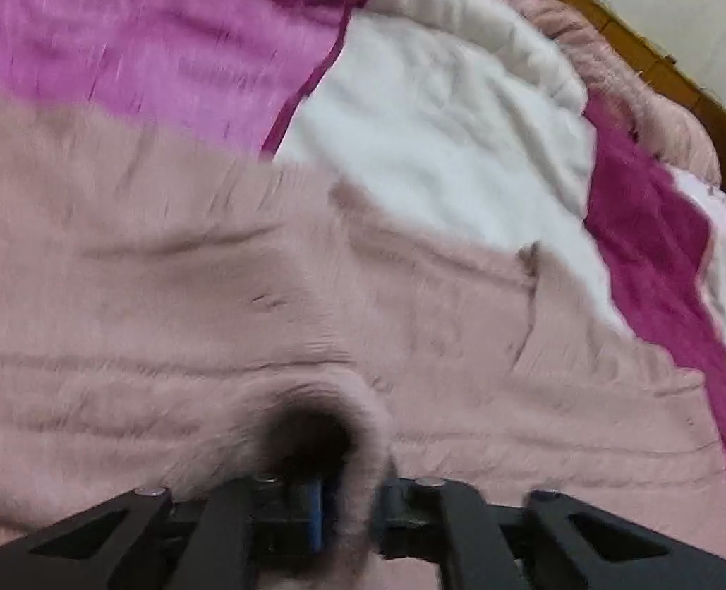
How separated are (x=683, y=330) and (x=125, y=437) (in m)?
0.459

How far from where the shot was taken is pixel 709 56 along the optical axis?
226.8 centimetres

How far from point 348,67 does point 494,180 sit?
162 millimetres

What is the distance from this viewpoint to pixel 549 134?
486 mm

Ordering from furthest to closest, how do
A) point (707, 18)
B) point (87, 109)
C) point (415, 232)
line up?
point (707, 18) > point (415, 232) > point (87, 109)

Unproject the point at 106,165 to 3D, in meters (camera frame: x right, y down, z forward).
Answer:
(-0.106, -0.056, 0.197)

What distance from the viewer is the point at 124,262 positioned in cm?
16.9

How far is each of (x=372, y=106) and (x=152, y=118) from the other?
182mm

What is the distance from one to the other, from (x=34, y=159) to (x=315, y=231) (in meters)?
0.128

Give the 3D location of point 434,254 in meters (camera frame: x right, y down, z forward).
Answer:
(0.037, -0.021, 0.274)

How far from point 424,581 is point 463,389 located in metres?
0.092

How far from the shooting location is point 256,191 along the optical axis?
0.774 ft

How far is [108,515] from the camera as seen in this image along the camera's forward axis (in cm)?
8.0

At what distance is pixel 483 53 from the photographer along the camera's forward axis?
1.655 feet

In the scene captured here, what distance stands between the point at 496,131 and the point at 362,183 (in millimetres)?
223

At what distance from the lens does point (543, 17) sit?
0.613 metres

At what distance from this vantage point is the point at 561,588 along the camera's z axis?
0.068 metres

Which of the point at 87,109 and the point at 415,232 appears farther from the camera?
the point at 415,232

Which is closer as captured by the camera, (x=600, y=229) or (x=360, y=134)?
(x=360, y=134)

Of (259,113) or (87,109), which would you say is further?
(259,113)

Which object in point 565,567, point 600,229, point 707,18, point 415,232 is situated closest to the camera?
point 565,567

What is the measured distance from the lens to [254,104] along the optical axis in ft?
1.015

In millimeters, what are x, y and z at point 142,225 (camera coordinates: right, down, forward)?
(-84, -28, 189)
